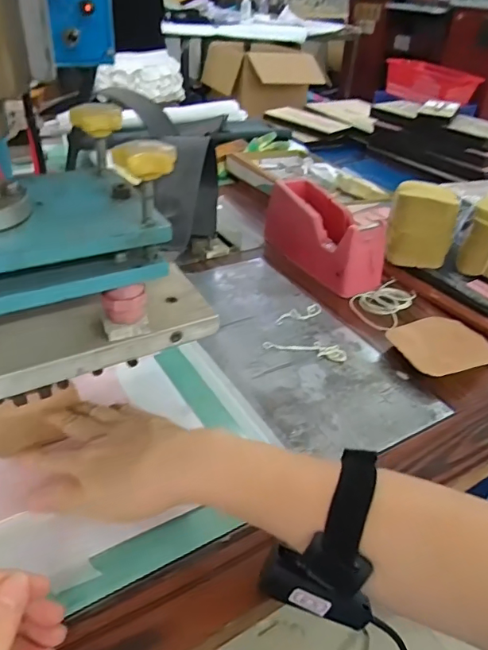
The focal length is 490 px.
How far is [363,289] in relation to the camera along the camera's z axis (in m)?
0.65

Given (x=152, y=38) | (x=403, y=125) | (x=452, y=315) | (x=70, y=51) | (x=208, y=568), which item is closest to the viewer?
(x=208, y=568)

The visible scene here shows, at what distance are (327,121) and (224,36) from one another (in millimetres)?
1662

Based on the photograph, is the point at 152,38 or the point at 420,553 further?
the point at 152,38

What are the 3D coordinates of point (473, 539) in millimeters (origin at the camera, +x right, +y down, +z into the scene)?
(126, 118, 270)

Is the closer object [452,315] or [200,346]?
[200,346]

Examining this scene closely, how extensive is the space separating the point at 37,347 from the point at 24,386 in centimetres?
4.2

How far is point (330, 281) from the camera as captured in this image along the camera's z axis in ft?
2.11

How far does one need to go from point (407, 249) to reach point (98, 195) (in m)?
0.45

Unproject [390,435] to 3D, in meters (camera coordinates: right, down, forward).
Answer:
(0.136, 0.103, 0.456)

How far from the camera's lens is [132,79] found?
6.819 ft

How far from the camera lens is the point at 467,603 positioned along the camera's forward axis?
0.861ft

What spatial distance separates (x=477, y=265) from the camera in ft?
2.11

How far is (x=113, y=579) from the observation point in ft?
1.08

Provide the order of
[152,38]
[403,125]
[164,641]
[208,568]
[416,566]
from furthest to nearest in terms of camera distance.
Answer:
[152,38] → [403,125] → [208,568] → [164,641] → [416,566]

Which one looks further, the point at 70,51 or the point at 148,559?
the point at 70,51

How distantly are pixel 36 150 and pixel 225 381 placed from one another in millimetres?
388

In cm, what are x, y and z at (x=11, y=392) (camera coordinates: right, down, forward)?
(-16.1, 4.7, 34.0)

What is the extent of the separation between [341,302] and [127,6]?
204.2 centimetres

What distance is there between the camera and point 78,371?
36.0 centimetres

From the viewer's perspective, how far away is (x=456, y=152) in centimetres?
95.5

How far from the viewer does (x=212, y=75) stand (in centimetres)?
240.6

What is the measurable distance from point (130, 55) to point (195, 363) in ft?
6.78
